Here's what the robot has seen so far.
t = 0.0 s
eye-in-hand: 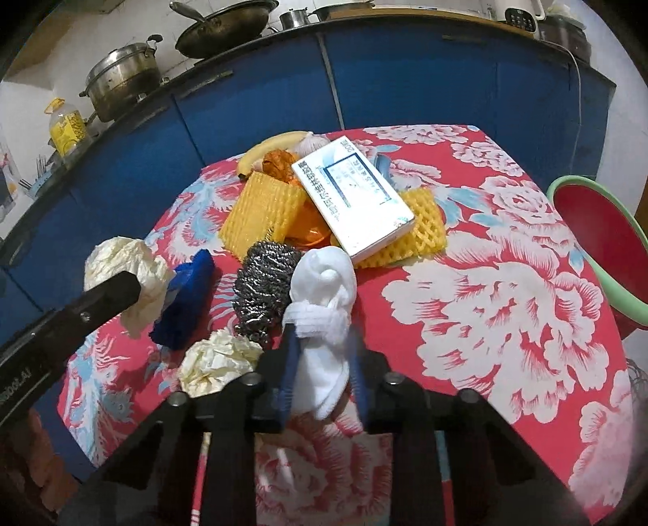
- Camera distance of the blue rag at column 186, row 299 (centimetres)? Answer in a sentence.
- The blue rag at column 186, row 299 sits 16.9 centimetres from the camera.
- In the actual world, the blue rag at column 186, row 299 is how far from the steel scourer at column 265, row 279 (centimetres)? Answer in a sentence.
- The Euclidean distance from the blue rag at column 186, row 299 to the steel scourer at column 265, row 279 measures 7.5 centimetres.
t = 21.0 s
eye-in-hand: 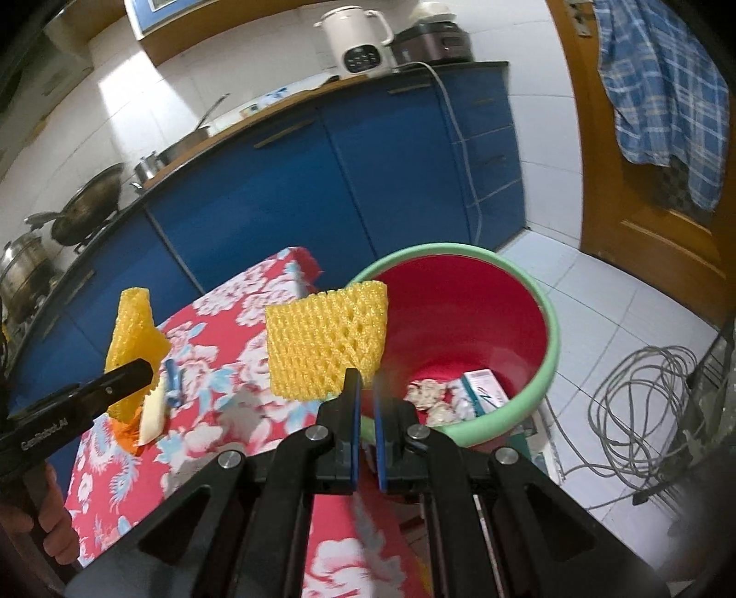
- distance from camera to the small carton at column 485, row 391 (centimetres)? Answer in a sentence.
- The picture puts the small carton at column 485, row 391 at a depth of 38.4 centimetres.
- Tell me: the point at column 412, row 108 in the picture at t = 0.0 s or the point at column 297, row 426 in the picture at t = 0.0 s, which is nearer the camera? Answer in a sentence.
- Of the two, the point at column 412, row 108 in the picture at t = 0.0 s and the point at column 297, row 426 in the picture at t = 0.0 s, the one nearest the camera is the point at column 297, row 426 in the picture at t = 0.0 s.
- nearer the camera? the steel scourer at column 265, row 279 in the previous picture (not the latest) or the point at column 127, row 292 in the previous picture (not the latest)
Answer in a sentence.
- Weighing the steel scourer at column 265, row 279 in the previous picture (not the latest) against the point at column 127, row 292 in the previous picture (not the latest) for camera distance, the nearer is the point at column 127, row 292 in the previous picture (not the latest).
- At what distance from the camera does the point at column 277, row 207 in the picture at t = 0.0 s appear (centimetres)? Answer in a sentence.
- The estimated depth of the point at column 277, row 207 in the picture at t = 0.0 s from the camera is 18.8 centimetres.
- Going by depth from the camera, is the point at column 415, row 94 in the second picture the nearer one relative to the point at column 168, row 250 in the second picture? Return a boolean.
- false
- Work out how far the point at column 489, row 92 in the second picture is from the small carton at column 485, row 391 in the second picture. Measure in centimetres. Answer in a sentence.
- Measured in 3D, the distance from the point at column 489, row 92 in the second picture to the small carton at column 485, row 391 in the second picture is 99.5 centimetres.
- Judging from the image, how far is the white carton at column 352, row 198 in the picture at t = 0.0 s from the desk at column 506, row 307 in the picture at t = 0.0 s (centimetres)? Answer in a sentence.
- Measured point to point, the white carton at column 352, row 198 in the picture at t = 0.0 s and the desk at column 506, row 307 in the picture at t = 0.0 s are 12.6 centimetres apart.
